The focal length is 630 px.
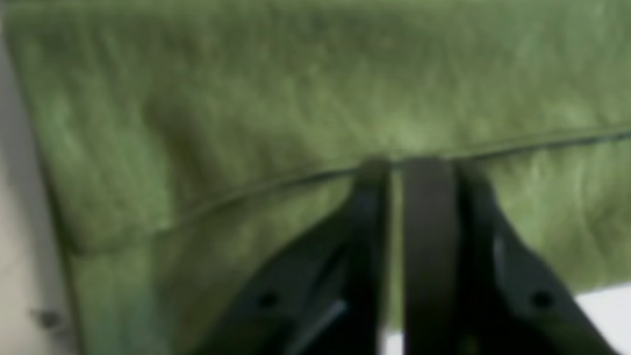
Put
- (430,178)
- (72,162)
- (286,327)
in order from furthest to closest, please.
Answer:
1. (72,162)
2. (430,178)
3. (286,327)

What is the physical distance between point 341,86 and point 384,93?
1.1 cm

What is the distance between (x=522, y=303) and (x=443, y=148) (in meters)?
0.082

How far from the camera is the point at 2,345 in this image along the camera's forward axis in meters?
0.155

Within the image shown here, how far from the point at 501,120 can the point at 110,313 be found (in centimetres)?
10.6

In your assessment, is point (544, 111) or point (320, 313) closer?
point (320, 313)

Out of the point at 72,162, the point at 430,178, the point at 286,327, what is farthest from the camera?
the point at 72,162

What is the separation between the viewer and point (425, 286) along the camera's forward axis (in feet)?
0.297

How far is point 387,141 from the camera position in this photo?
0.522ft

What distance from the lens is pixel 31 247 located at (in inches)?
6.26

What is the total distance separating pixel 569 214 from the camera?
0.524 ft

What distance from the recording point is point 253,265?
0.508 feet

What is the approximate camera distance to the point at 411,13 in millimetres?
164

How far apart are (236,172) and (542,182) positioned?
0.255 ft

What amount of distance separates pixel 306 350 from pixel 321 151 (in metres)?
0.082

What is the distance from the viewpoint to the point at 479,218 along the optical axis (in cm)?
9.4

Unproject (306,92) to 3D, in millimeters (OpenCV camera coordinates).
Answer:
(-1, -20, 160)

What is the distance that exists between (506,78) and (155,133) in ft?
0.289

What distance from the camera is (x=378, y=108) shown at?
16.0 centimetres

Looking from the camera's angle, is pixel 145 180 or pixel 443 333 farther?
pixel 145 180

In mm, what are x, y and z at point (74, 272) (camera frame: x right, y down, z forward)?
(-54, 22, 153)

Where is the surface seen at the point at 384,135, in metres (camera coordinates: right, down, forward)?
(0.018, -0.010, 0.159)

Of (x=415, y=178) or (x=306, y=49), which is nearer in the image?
(x=415, y=178)
